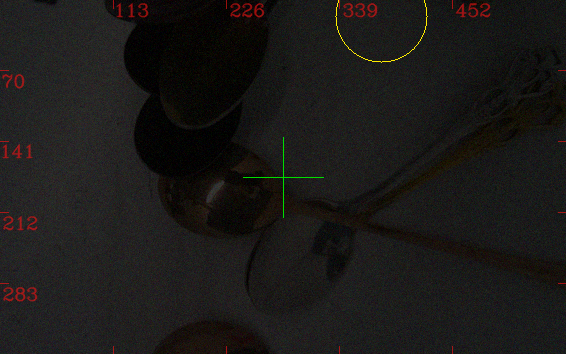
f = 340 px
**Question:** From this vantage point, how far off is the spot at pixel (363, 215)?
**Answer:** 5.9 in.

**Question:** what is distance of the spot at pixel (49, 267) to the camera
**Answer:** 5.3 in.

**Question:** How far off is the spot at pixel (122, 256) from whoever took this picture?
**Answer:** 5.5 in.

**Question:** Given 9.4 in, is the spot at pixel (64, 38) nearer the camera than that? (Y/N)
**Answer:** Y.

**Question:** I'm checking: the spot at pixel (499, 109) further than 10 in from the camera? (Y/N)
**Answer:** N.

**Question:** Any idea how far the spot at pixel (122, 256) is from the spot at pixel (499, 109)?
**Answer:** 6.8 in.

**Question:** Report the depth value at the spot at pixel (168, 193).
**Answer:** 5.5 in.

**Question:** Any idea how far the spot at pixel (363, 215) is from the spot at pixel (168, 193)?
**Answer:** 3.3 in.

